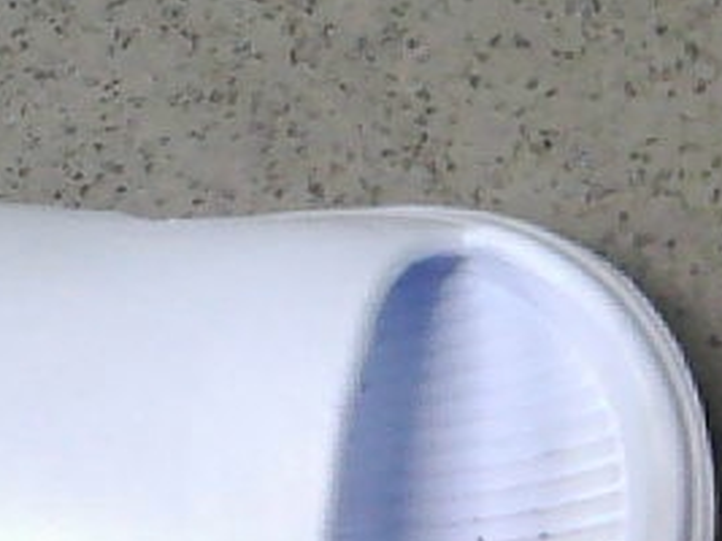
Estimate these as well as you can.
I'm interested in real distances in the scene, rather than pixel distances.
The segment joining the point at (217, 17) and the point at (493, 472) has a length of 14.0 cm.
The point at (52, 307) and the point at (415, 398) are 5.6 cm apart.
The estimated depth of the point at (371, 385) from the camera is 19.9 cm.
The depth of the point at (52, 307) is 20.7 cm.
